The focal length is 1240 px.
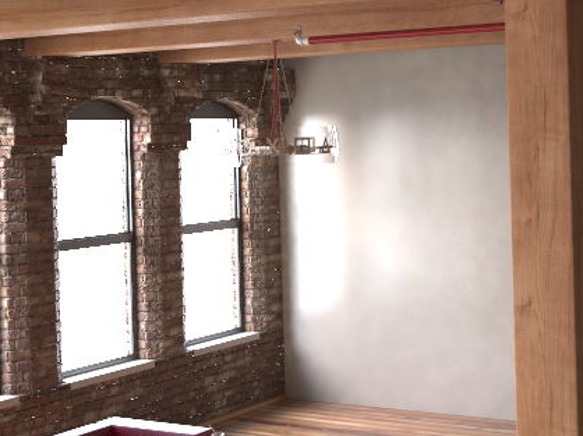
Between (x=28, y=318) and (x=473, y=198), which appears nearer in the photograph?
(x=28, y=318)

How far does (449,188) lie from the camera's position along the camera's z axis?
1078 centimetres

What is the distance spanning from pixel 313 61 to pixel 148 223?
2.33 m

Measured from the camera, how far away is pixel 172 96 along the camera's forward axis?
33.5ft

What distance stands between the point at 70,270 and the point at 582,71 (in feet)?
17.9

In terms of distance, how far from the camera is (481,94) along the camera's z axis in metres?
10.5

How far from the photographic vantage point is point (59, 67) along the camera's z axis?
29.8 feet

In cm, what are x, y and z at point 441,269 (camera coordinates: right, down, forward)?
(132, 46, 1089)

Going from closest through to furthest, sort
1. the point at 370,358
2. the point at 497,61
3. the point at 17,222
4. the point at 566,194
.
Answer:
the point at 566,194 → the point at 17,222 → the point at 497,61 → the point at 370,358

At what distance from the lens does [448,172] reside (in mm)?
10780

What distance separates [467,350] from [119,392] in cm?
300

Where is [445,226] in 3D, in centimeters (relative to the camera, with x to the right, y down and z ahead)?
(136, 7, 1084)

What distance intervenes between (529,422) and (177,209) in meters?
5.60

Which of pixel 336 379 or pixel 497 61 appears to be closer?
pixel 497 61

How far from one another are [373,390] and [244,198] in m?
2.12

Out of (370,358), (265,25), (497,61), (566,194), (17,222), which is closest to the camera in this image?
(566,194)

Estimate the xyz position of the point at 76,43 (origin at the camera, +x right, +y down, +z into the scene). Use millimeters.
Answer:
(-1507, -1228, 8771)

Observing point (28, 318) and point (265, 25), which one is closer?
point (265, 25)

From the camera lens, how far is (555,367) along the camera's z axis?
5344 millimetres

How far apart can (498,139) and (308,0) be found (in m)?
4.87

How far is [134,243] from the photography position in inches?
408

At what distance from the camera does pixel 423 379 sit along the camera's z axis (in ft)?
36.3

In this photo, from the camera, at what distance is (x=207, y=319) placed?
36.8ft
